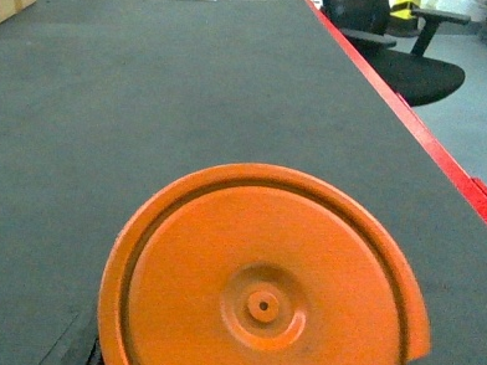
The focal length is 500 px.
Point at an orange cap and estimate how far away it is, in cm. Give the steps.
Position in the image: (263, 319)
Opposite edges: (100, 320), (425, 314)
Size in the image = sqrt((425 - 100)**2 + (320 - 314)**2) = 325 px
Physical size ~ 4.5 cm
Distance from the camera = focal length * physical size / size in the image = 500 * 4.5 / 325 = 6.9 cm
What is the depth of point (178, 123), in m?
0.718
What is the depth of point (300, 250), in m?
0.070
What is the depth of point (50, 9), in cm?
128.3
